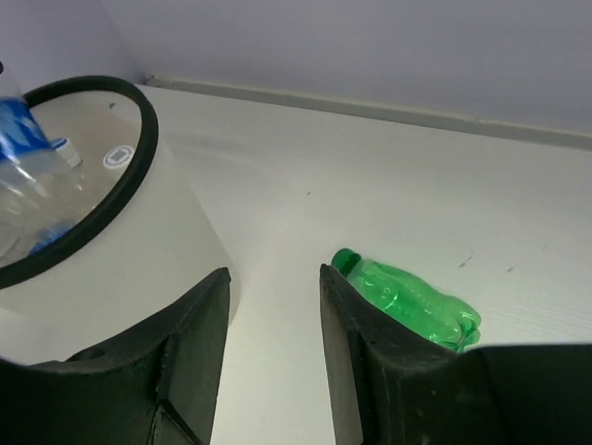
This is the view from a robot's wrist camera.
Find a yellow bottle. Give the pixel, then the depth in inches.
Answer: No yellow bottle visible
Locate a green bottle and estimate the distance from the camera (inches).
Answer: [410, 303], 14.5 inches
